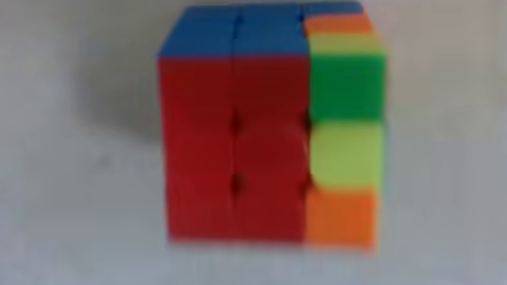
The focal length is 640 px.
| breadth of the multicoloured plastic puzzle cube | 0.051 metres |
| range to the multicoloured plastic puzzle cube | 0.147 metres |
